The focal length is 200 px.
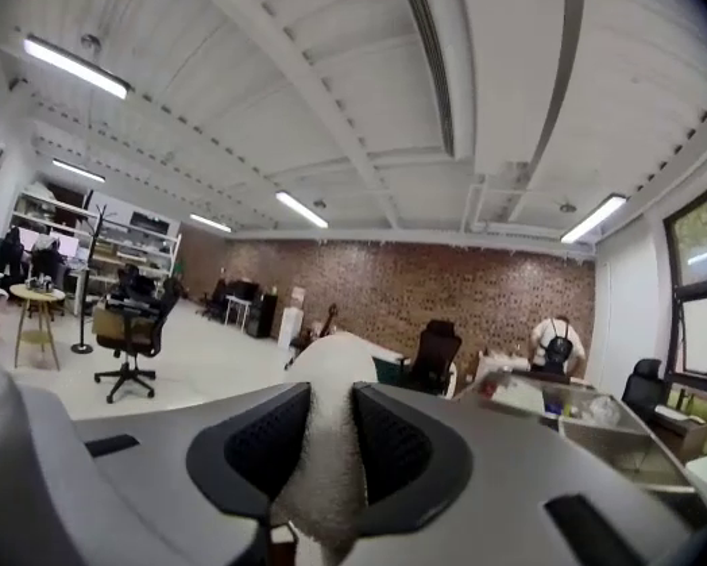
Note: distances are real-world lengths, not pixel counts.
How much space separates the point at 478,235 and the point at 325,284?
313.0cm

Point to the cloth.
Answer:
[328, 469]

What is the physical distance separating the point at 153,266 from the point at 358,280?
469.6cm

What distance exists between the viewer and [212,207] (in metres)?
4.021

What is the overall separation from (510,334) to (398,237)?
8.642ft

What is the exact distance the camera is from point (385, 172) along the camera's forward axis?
2443mm

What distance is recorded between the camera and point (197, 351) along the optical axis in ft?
9.029

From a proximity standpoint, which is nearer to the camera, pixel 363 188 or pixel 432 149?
pixel 432 149

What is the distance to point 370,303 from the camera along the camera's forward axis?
3.989m

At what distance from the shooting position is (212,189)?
10.438 ft

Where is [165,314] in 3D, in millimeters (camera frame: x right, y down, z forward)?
(-1745, 311, 1440)

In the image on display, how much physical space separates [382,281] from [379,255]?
51.7cm

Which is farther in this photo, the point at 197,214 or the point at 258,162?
the point at 197,214

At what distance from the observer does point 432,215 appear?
3.306m

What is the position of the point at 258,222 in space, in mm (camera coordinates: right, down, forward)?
(-2447, -1574, 4774)

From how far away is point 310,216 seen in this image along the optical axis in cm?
325.5

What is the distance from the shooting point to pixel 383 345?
12.576 feet

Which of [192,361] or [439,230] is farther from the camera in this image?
[439,230]
